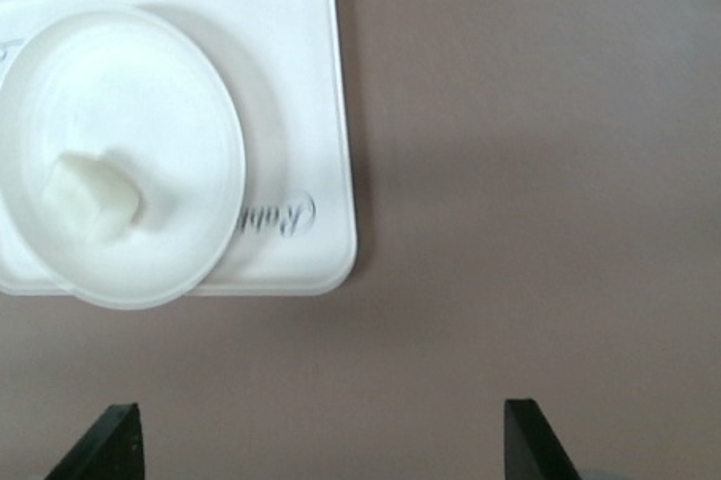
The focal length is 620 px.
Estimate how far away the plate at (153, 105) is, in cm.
43.4
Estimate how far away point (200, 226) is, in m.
0.42
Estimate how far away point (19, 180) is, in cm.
46.3
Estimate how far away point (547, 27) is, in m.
0.34
